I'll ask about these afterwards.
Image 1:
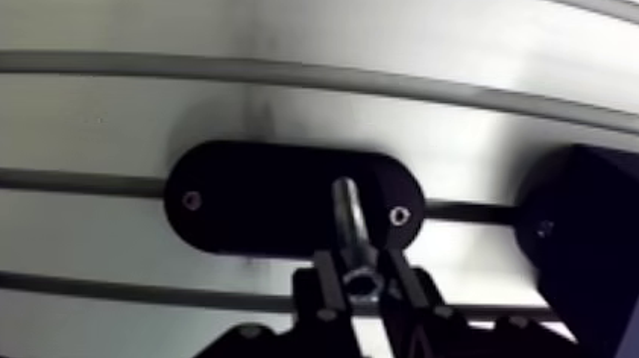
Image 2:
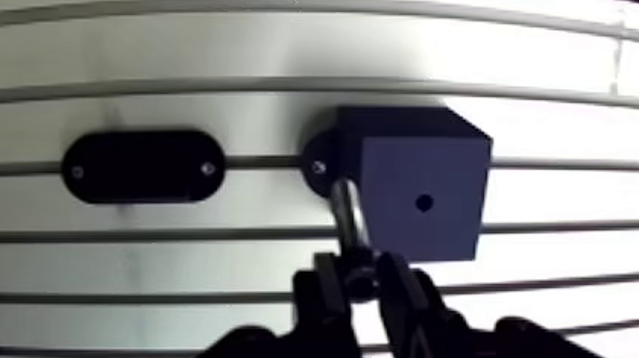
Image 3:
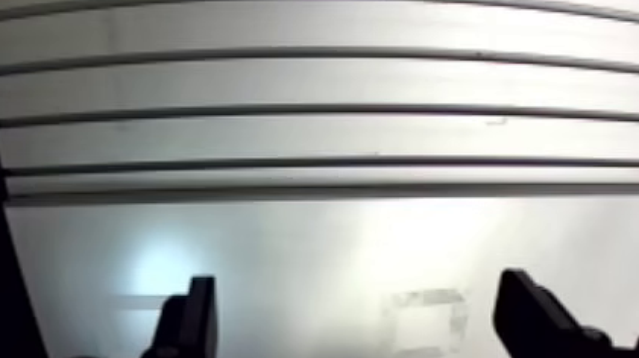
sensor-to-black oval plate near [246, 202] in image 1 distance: 22 centimeters
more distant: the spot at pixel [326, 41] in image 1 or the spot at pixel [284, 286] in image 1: the spot at pixel [284, 286] in image 1
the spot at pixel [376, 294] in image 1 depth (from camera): 17 centimeters
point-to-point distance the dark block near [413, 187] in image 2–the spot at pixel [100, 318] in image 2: 24 centimeters
